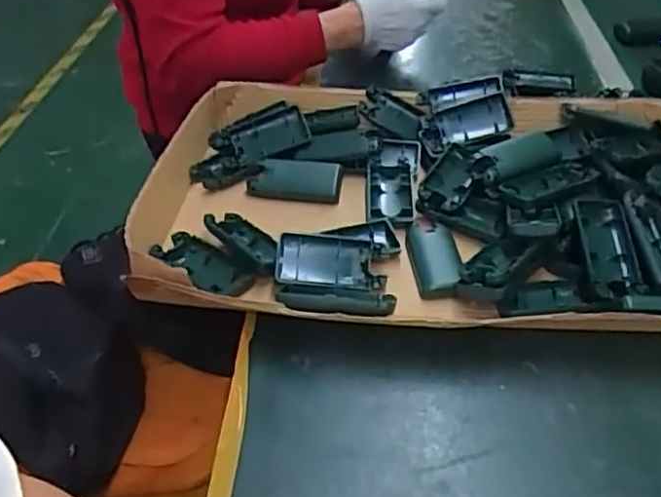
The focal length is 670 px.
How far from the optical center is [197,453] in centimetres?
63.0

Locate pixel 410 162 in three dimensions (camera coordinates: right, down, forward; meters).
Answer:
(0.083, -0.089, 0.684)

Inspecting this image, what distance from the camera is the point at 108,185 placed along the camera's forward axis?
1862mm

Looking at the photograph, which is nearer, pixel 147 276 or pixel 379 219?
pixel 147 276

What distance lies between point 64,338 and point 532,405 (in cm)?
45.1

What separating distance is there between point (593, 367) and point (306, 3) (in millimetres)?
712

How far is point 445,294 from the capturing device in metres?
0.552

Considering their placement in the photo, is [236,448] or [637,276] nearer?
[236,448]

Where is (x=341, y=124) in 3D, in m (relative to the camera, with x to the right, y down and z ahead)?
(0.012, -0.132, 0.713)

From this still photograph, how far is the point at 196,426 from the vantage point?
2.127 feet

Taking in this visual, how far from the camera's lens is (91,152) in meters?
1.917

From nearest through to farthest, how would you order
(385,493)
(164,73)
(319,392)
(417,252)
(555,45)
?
(385,493)
(319,392)
(417,252)
(164,73)
(555,45)

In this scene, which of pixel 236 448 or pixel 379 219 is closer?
pixel 236 448

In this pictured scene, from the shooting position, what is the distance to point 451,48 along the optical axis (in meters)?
0.950

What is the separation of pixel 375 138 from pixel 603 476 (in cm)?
39.1

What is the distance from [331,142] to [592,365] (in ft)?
1.137

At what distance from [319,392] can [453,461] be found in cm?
11.1

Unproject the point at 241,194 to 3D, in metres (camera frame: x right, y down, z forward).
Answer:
(-0.088, -0.054, 0.676)

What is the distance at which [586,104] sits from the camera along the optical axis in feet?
2.335

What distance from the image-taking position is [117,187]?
185.4 centimetres

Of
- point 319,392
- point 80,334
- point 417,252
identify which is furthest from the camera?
point 80,334

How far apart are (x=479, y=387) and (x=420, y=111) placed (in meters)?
0.350

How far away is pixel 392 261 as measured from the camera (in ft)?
1.923
